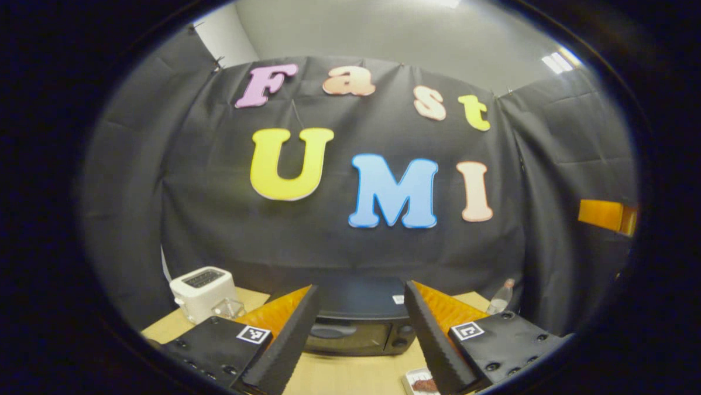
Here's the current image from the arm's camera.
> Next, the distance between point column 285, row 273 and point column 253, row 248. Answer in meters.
0.168 m
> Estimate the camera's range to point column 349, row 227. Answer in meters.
0.688 m
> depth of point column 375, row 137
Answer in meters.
0.725 m
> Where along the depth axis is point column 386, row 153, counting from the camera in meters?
0.723 m
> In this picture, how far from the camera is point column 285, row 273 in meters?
0.644 m
